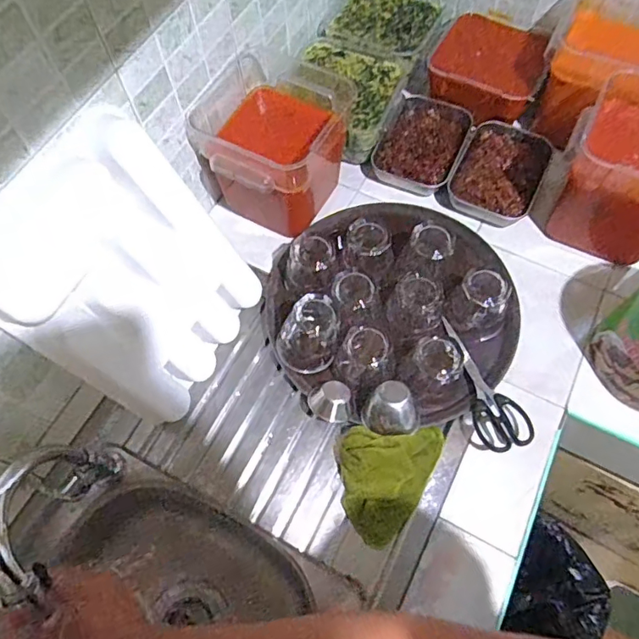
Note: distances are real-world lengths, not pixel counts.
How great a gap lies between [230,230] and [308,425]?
327mm

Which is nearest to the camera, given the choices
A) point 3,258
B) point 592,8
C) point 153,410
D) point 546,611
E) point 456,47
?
point 3,258

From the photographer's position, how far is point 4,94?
43.7cm

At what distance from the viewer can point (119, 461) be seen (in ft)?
2.148

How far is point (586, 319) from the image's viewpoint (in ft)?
2.403

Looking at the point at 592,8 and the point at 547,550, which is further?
the point at 547,550

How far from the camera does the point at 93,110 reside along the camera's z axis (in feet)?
1.721

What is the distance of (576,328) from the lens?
73.6cm

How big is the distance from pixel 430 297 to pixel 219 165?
0.327m

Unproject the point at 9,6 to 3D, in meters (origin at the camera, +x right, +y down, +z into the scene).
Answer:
(-0.247, -0.250, 0.410)

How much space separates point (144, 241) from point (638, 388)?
614 mm

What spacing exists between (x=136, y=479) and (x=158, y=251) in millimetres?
300

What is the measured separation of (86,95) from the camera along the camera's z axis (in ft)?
1.677

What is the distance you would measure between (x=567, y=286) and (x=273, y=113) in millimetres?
501

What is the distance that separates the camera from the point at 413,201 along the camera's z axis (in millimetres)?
821

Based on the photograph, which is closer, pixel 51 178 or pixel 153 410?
pixel 51 178

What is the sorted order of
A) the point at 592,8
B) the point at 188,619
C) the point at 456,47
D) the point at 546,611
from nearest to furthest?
the point at 188,619 → the point at 592,8 → the point at 456,47 → the point at 546,611

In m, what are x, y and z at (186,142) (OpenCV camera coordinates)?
(-0.179, -0.238, 0.694)

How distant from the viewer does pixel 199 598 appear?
2.288ft

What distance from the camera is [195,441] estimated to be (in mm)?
678

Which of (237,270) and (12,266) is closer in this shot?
(12,266)

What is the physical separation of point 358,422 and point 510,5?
0.729 m

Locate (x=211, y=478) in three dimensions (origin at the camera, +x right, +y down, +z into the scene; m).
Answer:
(-0.137, 0.202, 0.655)
